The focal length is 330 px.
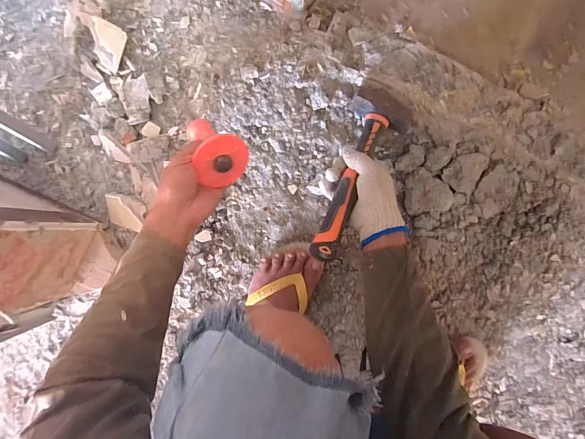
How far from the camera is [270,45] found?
53.7 centimetres

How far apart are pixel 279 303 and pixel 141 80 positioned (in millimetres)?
426

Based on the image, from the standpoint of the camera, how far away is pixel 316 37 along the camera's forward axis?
535 mm

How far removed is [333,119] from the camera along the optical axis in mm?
566

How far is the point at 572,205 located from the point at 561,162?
7.9 cm

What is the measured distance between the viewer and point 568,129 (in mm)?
565

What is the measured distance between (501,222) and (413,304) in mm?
299

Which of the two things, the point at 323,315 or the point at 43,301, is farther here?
the point at 323,315

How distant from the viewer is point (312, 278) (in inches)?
22.90

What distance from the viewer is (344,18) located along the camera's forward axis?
53.7 cm

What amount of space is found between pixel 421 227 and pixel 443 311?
0.535 ft

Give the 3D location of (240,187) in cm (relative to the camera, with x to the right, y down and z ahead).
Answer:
(-9.1, -5.7, 57.9)

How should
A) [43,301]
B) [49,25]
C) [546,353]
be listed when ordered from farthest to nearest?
[546,353] → [49,25] → [43,301]

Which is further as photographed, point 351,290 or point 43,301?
point 351,290

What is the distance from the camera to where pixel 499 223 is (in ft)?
1.92

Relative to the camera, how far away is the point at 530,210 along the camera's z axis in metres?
0.58

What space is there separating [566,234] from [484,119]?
0.26 meters

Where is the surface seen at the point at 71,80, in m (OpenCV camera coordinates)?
(-0.371, -0.233, 0.555)

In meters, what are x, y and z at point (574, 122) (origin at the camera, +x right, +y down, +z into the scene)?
(0.482, -0.166, 0.565)

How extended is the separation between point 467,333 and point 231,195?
0.50 metres

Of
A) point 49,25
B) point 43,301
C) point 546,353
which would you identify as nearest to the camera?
point 43,301

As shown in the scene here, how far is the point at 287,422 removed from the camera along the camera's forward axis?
0.551ft
